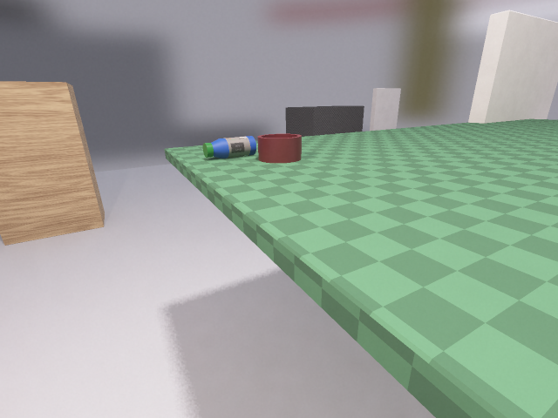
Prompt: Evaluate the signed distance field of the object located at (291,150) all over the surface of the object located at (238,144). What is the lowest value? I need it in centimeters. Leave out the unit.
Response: 2.1

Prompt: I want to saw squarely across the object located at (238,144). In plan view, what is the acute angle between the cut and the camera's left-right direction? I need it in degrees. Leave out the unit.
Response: 58

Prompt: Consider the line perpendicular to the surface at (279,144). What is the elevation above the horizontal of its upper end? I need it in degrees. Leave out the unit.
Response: 0

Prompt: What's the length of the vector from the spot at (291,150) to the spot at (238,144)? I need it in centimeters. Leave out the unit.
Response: 12.7

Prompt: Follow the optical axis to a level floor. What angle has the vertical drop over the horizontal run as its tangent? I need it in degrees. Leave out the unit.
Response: 21

